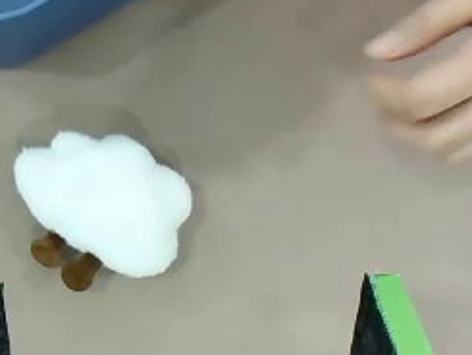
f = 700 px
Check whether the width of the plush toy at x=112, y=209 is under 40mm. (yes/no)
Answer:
no
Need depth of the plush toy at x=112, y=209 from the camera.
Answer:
I'd say 15.0in.
